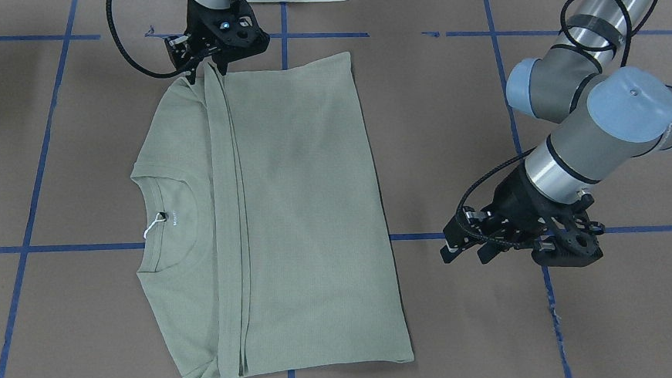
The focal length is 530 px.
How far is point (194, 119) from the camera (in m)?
0.913
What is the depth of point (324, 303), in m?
0.789
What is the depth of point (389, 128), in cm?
92.6
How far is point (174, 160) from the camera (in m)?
0.877
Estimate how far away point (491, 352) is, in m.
0.778
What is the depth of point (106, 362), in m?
0.749
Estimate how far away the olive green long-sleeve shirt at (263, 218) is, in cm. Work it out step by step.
Opposite edges: (136, 232), (390, 203)
True size: about 40.2 cm
Apparent size = sqrt((390 - 136)^2 + (232 - 203)^2) = 256 px
Distance = focal length * true size / apparent size = 530 * 40.2 / 256 = 83.2 cm
